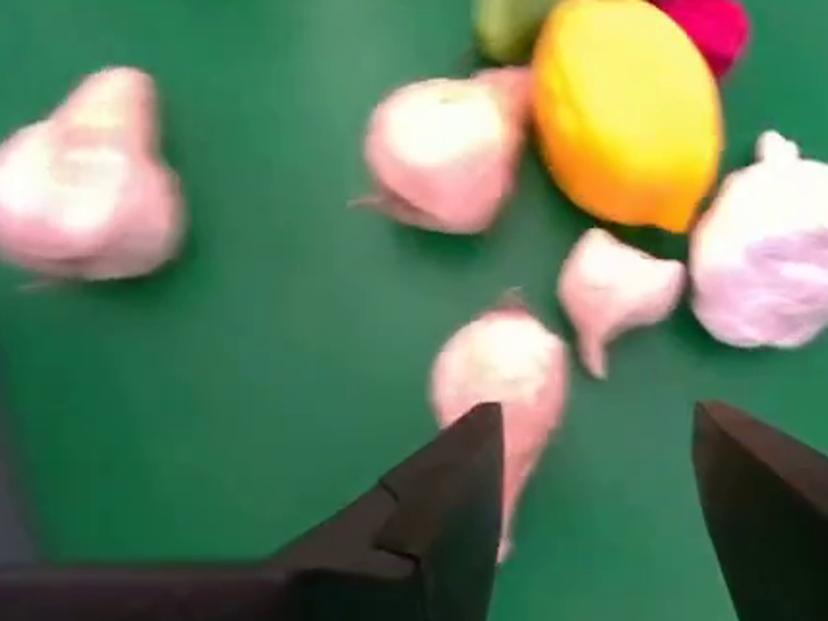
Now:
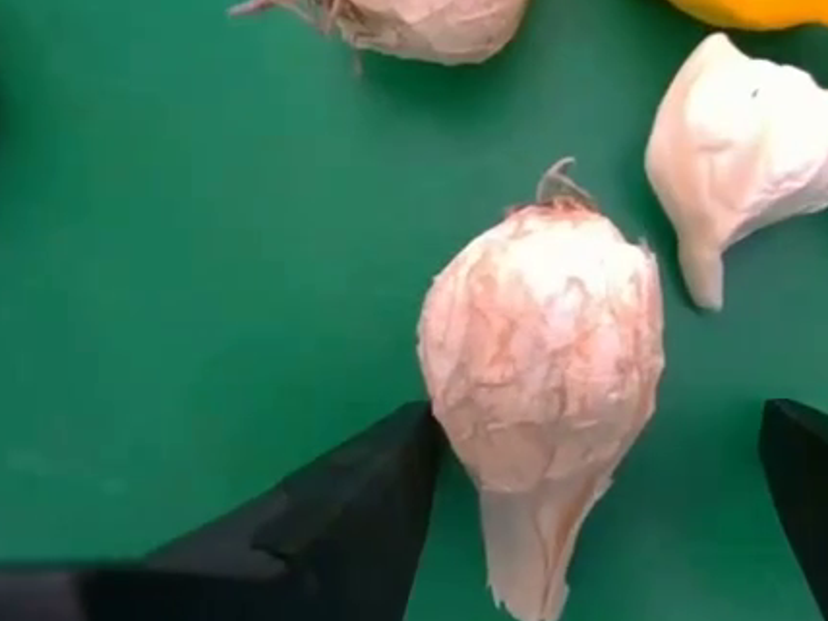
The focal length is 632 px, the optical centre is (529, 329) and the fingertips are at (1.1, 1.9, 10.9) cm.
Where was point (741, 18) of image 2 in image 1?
[614, 219]
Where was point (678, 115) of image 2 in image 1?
[574, 268]
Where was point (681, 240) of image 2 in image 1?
[578, 335]
